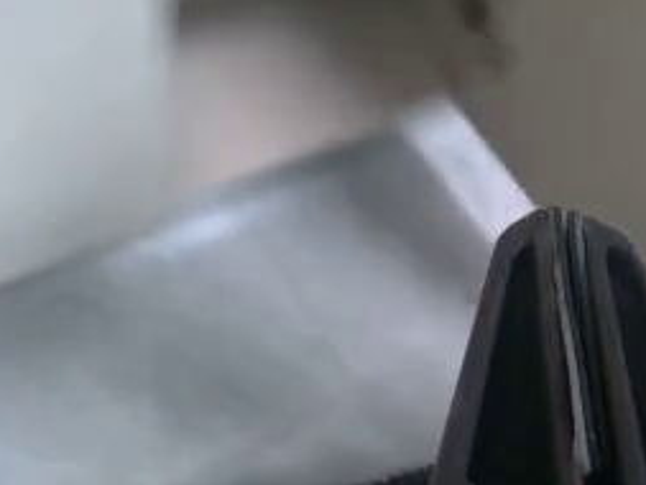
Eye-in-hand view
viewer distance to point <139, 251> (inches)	36
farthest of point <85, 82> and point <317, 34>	point <317, 34>
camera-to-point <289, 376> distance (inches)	35
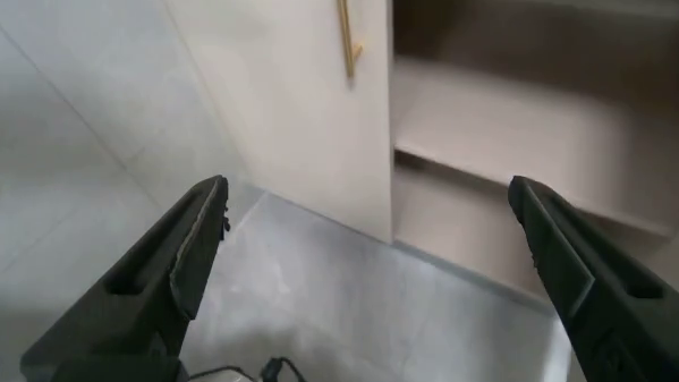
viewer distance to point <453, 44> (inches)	28
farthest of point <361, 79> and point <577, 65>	point <577, 65>
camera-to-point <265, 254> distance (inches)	38
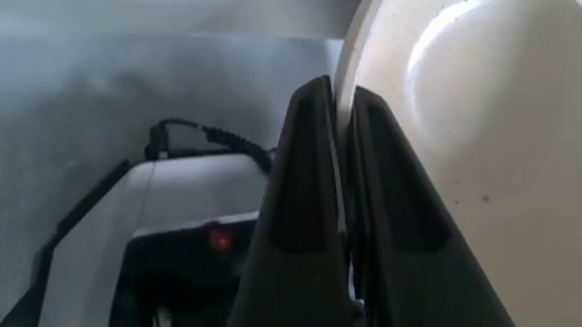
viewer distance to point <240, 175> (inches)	31
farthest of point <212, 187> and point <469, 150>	point <212, 187>
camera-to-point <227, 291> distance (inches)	30
